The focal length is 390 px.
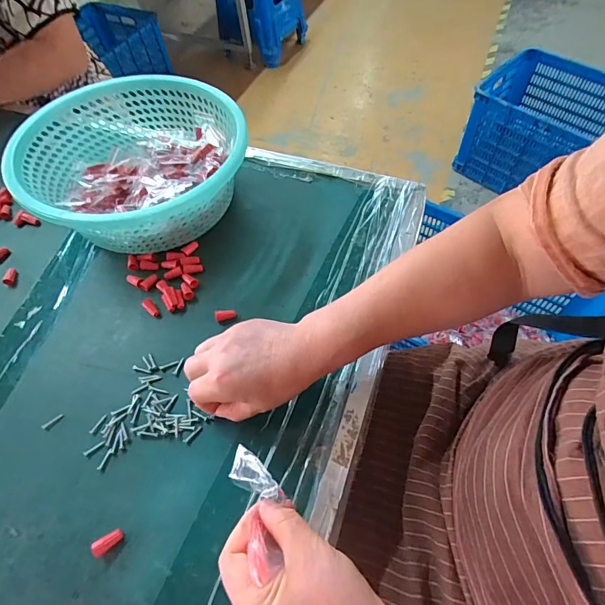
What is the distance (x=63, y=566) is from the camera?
34.7cm

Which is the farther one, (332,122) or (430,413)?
(332,122)

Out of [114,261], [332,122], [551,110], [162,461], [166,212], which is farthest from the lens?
[332,122]

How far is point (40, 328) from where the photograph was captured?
476mm

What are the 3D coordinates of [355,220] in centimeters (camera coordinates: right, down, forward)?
(7.2, -11.1, 51.2)

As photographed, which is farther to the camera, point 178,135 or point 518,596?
point 178,135

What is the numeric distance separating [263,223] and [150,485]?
1.087 feet

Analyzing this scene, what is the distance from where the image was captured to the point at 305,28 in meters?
2.083

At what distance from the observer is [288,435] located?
0.379 m

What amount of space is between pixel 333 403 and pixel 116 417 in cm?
22.0

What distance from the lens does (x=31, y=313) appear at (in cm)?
48.6

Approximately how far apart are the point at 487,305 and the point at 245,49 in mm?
2184

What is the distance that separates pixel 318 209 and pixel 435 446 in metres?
0.324

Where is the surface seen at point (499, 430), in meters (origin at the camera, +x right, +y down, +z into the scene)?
(0.159, 0.103, 0.309)

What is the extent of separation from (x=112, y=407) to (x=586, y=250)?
0.442m

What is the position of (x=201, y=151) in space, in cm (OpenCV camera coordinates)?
(-13.3, -20.0, 50.8)

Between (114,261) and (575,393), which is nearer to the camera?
(575,393)

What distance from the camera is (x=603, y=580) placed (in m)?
0.218

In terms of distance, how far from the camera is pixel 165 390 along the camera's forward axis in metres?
0.413

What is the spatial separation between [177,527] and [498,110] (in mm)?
1569

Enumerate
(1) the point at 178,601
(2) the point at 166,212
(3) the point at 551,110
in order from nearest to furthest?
(1) the point at 178,601, (2) the point at 166,212, (3) the point at 551,110

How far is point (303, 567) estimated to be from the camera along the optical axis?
24.8 centimetres

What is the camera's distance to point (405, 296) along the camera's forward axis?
32.6cm
